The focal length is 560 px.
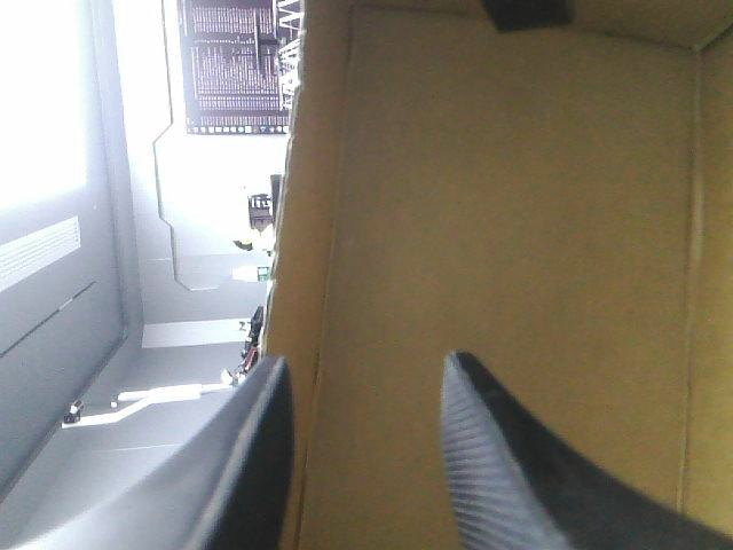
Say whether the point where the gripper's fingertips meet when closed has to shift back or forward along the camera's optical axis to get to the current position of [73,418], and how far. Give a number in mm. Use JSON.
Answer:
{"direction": "forward", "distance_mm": 2204}

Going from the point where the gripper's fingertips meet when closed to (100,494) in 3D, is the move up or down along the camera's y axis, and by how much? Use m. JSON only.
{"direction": "down", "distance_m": 1.547}

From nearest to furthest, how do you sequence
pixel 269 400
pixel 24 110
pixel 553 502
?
1. pixel 553 502
2. pixel 269 400
3. pixel 24 110

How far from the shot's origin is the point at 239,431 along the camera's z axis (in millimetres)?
86

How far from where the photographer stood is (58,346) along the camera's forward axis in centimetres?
396.1

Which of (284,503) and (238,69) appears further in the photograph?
(238,69)

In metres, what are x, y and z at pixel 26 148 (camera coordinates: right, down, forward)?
(-1.901, -0.559, 3.250)

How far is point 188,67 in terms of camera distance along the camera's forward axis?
487.0cm

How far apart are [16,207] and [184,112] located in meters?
2.029

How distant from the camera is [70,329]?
13.567 feet

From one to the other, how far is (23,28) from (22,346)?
72.31 inches

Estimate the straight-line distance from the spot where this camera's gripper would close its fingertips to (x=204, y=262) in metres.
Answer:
5.474

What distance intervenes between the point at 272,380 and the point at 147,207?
541.4 cm

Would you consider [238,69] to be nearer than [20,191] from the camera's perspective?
No

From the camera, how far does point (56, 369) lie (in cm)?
397.6

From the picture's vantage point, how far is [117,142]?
4713 millimetres

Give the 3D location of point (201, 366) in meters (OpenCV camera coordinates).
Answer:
(-1.420, 1.055, 5.019)

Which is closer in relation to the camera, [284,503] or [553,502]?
[553,502]

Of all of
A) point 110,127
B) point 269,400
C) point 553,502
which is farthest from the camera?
point 110,127

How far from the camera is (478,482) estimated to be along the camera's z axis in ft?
0.293

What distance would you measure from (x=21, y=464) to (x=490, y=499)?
170.47 inches

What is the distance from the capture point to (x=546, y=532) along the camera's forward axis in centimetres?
6.0

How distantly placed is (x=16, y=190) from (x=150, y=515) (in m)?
3.676

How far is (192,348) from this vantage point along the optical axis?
17.762ft

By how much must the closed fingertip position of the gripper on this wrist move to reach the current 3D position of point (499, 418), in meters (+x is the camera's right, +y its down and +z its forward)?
(0.020, -0.005, -0.032)

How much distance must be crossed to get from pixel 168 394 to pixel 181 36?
3.494m

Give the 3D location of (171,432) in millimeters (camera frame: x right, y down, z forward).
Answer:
(-1406, 1373, 4210)
